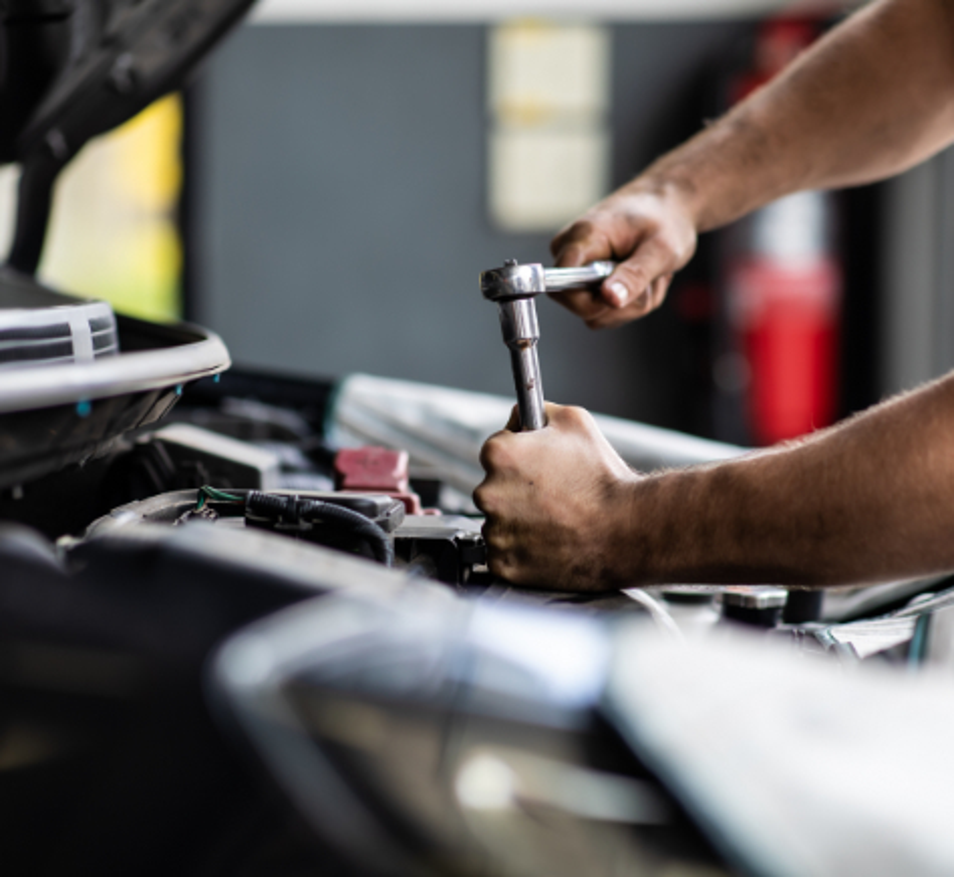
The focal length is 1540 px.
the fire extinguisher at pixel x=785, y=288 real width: 17.7 centimeters
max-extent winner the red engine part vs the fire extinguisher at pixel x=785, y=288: the fire extinguisher
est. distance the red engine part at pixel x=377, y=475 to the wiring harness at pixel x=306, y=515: 9.0 centimeters
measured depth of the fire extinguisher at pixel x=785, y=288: 231.7 centimeters
